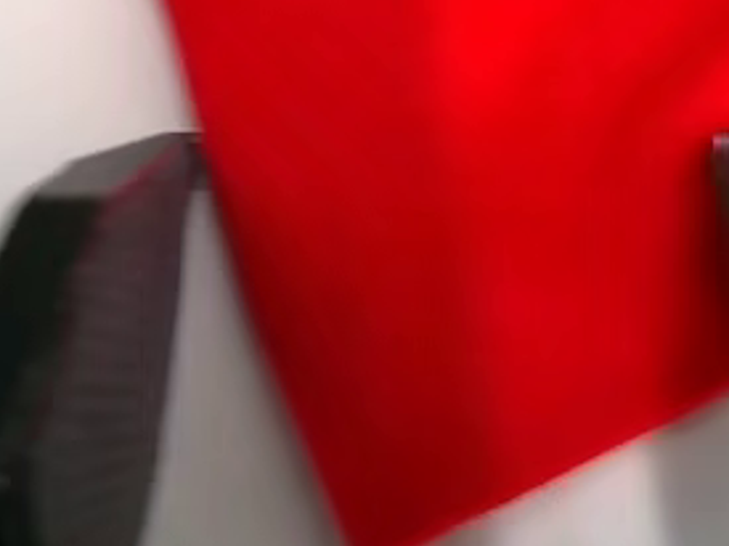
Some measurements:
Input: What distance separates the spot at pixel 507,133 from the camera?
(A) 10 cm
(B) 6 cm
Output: A
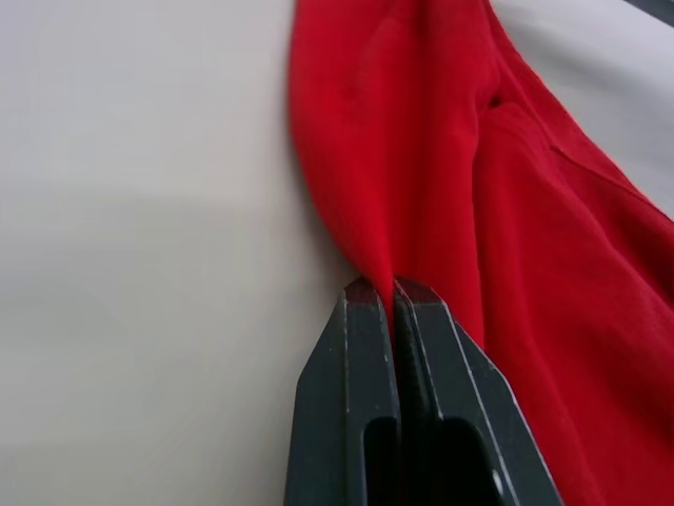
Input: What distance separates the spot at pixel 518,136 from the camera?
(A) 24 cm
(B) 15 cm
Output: B
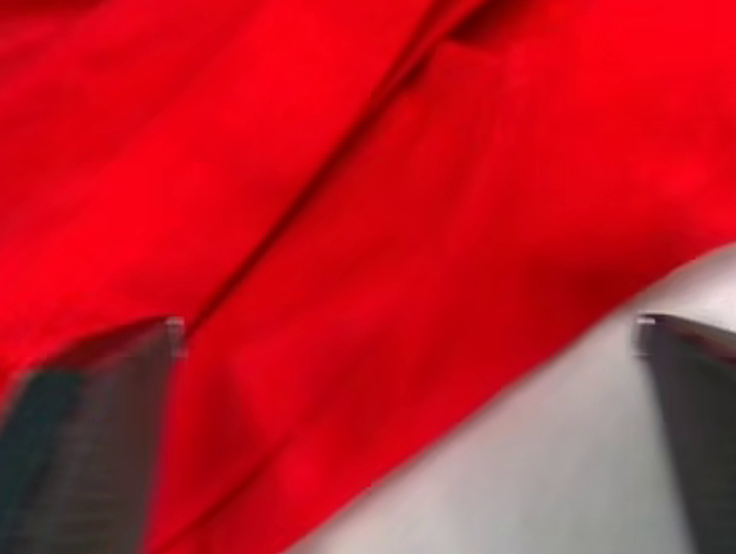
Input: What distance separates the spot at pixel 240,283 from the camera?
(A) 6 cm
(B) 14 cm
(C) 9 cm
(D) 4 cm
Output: B
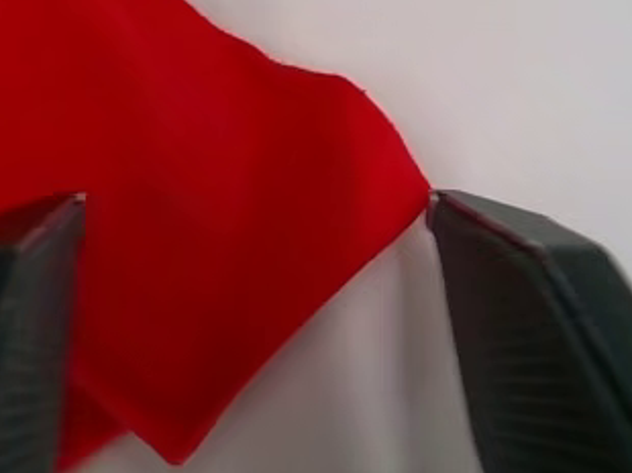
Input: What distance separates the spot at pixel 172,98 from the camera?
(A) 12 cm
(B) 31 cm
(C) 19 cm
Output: A
